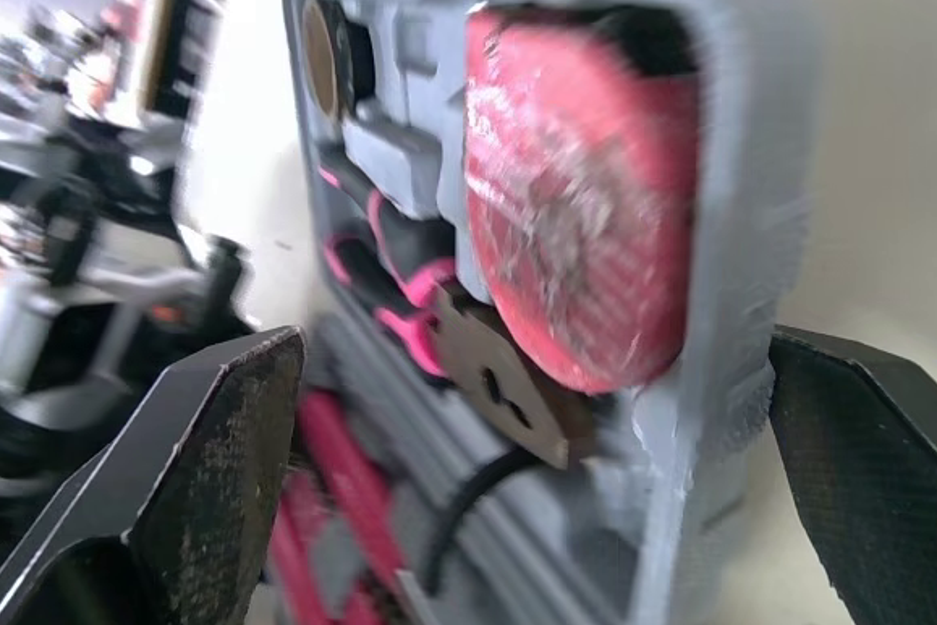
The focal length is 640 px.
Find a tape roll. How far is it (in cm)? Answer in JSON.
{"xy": [322, 59], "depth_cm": 18.9}
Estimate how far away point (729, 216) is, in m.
0.074
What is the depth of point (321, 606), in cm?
23.8
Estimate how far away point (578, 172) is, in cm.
8.3
